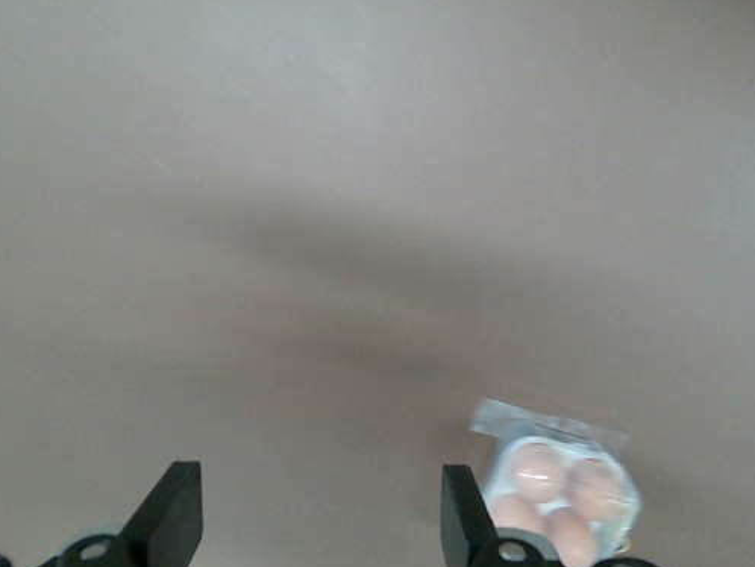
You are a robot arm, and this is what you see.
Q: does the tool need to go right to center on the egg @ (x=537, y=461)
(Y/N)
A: Y
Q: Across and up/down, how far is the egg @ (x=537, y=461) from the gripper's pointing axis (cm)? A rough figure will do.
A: Right by 15 cm; down by 11 cm
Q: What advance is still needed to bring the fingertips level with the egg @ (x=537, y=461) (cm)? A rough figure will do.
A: Around 27 cm
